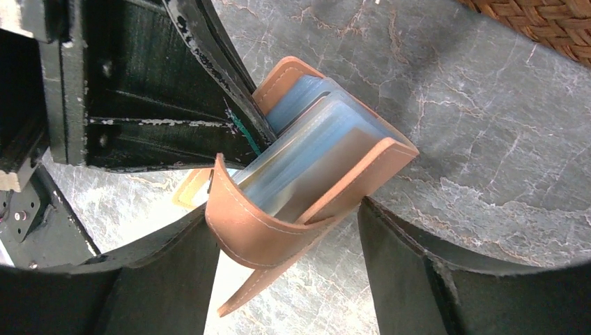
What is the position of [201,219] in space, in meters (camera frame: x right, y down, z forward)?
(-0.034, 0.019, 0.112)

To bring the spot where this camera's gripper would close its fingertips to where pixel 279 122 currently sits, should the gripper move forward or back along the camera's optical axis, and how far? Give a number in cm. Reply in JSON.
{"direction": "back", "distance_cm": 1.9}

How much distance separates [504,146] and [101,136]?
6.84 inches

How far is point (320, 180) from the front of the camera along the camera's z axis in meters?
0.115

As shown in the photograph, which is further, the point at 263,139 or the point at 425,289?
the point at 263,139

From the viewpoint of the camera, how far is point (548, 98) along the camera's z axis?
0.451 ft

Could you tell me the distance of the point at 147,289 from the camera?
7.0 cm

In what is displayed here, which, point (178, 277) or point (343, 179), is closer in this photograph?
point (178, 277)

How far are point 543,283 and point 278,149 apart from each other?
0.093 meters

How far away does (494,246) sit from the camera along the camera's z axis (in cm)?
14.8

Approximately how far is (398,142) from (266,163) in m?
0.051

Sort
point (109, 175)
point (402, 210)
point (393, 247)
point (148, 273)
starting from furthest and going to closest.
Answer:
1. point (109, 175)
2. point (402, 210)
3. point (393, 247)
4. point (148, 273)

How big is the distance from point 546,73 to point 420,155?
2.56 inches

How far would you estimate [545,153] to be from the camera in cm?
13.9

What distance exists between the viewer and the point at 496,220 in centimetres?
14.7

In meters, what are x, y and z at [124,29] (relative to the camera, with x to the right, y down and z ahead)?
(-0.048, -0.039, 0.085)

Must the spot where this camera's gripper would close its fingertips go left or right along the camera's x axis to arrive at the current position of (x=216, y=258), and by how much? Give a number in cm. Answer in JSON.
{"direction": "left", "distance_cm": 3.3}

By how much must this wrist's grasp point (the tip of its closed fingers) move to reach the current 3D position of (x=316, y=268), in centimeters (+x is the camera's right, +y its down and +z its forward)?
(1.6, 4.6, 3.8)

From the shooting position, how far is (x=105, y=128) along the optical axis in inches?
4.08

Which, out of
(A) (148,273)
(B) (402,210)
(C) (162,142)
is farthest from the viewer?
(B) (402,210)

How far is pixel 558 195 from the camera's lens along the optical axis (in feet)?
0.449

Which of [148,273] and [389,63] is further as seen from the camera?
[389,63]

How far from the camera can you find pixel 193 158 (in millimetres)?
122

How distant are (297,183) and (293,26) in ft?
0.398

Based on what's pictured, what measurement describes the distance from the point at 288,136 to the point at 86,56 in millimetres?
70

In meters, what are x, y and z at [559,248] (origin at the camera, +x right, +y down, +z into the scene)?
(0.122, 0.037, 0.137)

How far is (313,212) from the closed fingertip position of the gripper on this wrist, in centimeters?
4.2
